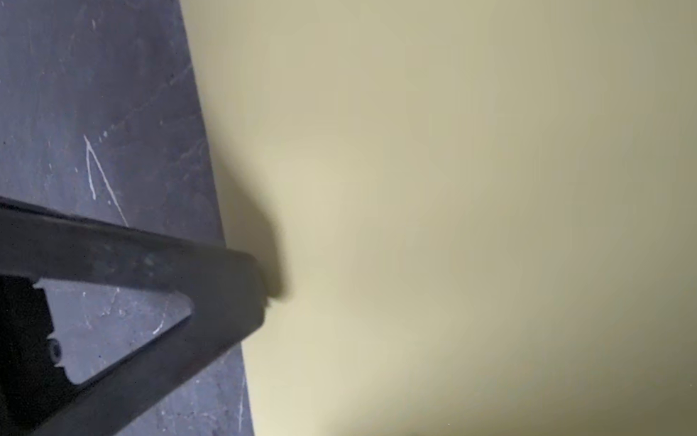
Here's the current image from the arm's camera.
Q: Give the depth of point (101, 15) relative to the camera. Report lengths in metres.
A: 0.161 metres
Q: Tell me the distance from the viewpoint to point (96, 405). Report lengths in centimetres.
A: 8.4 centimetres
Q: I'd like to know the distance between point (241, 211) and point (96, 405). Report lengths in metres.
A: 0.050 metres
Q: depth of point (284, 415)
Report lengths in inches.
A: 4.2 inches
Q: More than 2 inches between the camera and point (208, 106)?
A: Yes
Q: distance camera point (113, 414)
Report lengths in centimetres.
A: 8.5 centimetres
